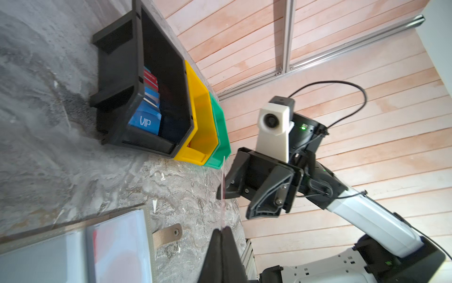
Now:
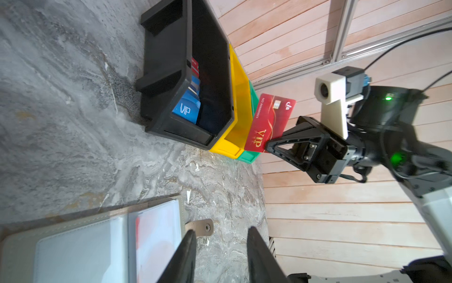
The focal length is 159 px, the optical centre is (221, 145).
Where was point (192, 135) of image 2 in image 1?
[154, 145]
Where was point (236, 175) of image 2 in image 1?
[205, 181]
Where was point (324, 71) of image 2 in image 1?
[277, 82]
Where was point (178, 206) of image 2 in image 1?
[143, 216]
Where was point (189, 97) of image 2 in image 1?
[148, 109]
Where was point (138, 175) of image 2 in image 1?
[96, 189]
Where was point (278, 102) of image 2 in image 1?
moved
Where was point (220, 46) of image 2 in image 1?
[176, 62]
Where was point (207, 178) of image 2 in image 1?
[174, 186]
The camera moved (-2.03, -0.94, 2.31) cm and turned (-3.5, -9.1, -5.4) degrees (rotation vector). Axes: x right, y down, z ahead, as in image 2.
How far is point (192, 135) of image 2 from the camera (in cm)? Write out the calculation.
Match in image 1: (154, 145)
Lens distortion: small
Corrected for the turn = (154, 145) rotated by (3.5, 9.1, 5.4) degrees = (183, 131)
Parallax in x = 183 - 192 = -9 px, too small to triangulate
Estimated depth: about 22.0 cm
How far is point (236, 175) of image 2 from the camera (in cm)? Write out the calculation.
Match in image 1: (205, 181)
Lens distortion: small
Corrected for the turn = (205, 181) rotated by (3.5, 9.1, 5.4) degrees = (228, 170)
Parallax in x = 228 - 236 = -8 px, too small to triangulate
Estimated depth: about 44.1 cm
